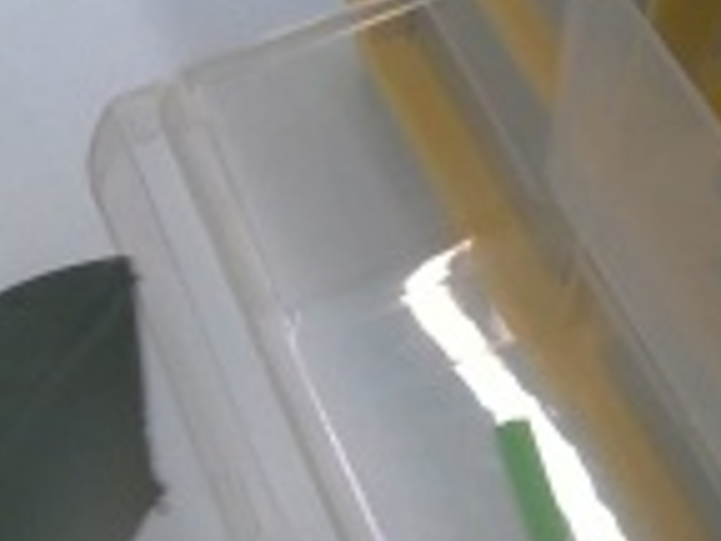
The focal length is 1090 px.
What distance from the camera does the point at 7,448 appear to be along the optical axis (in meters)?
0.072

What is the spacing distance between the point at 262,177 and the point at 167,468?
17.9 cm

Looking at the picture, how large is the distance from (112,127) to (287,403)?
1.83 inches

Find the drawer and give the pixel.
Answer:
(257, 247)

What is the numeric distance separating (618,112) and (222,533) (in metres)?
0.196

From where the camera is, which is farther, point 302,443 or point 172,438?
point 172,438

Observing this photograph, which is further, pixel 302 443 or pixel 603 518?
pixel 603 518

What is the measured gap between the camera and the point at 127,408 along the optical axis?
0.297 feet

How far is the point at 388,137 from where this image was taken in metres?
0.181

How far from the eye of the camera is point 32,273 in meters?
0.362

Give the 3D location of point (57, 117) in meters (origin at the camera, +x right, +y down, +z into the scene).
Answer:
(-0.103, -0.053, 0.389)

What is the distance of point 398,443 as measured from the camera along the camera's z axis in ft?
1.077

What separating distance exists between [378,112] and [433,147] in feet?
0.060

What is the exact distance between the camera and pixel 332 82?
162 millimetres

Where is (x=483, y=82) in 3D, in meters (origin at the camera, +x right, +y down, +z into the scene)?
(0.020, -0.031, 0.176)

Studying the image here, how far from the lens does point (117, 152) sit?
14.8cm

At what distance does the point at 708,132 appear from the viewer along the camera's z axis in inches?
5.72
